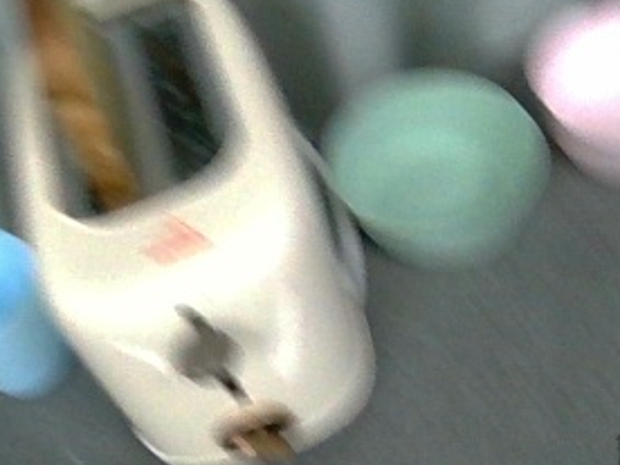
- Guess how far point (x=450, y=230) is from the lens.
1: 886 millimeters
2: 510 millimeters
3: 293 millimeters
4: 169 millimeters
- 2
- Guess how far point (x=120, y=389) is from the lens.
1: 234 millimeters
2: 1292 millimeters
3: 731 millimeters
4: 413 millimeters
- 4
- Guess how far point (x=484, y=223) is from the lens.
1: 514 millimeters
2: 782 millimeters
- 1
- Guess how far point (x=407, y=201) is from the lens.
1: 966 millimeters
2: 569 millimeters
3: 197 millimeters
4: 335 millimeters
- 2
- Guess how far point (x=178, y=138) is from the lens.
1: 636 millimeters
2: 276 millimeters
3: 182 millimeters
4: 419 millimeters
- 4
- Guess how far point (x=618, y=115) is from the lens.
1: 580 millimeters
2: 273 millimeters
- 1
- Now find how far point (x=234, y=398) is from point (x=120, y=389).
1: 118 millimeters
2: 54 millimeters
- 2
